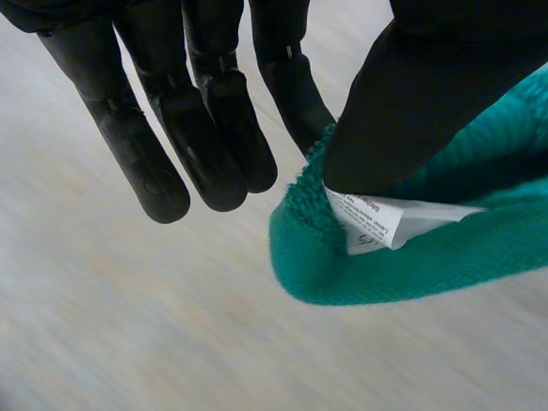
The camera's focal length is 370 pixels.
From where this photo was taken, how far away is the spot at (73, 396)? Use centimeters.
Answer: 47.6
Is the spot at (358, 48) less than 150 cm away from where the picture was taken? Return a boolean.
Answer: true
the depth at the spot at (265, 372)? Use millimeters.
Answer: 482
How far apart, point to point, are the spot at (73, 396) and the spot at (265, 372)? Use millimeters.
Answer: 255
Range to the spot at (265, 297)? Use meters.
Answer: 0.508
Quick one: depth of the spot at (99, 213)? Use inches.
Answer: 21.3
